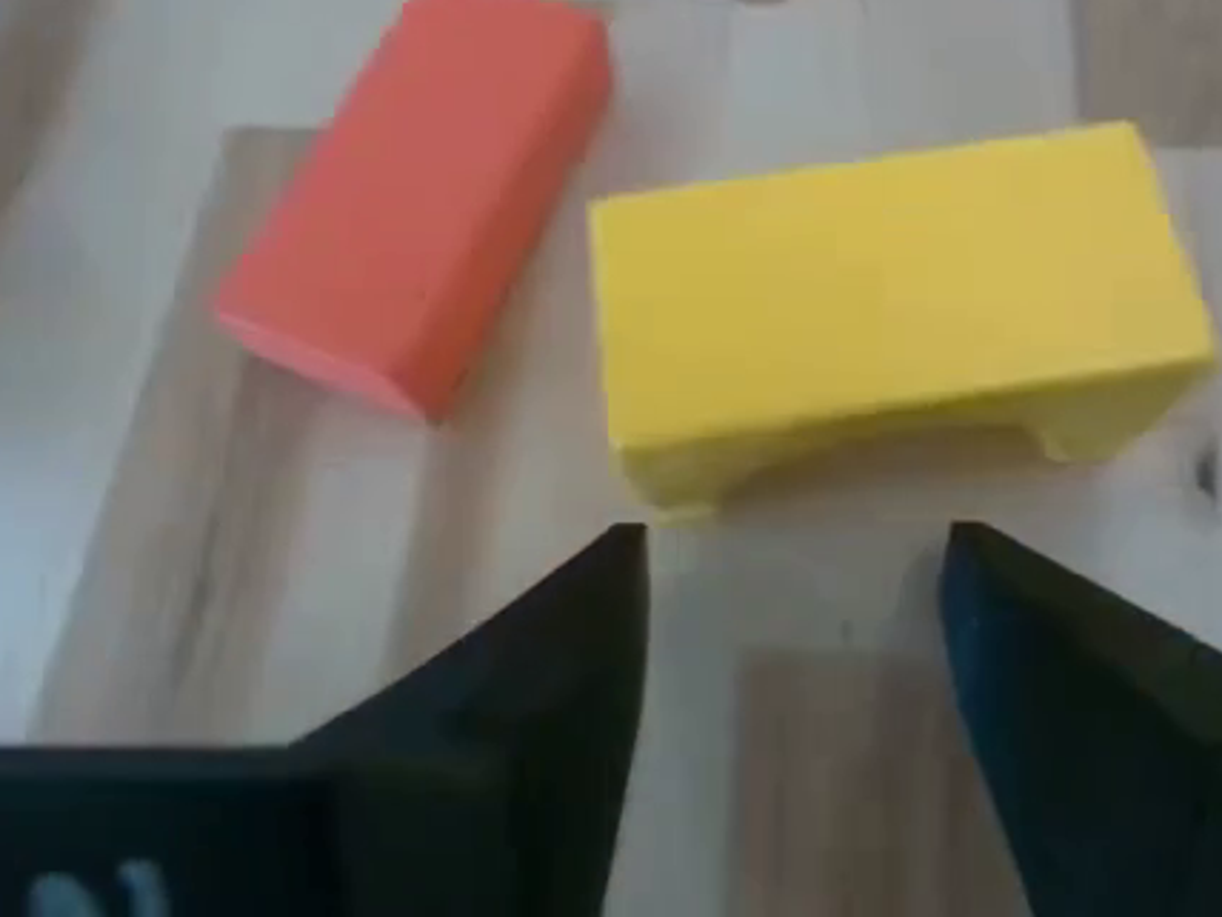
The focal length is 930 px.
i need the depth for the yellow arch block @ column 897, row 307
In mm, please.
around 93 mm
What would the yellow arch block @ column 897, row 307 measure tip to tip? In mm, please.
around 60 mm
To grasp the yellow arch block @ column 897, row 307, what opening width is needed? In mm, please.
around 30 mm
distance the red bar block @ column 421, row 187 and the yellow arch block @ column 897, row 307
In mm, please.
around 65 mm
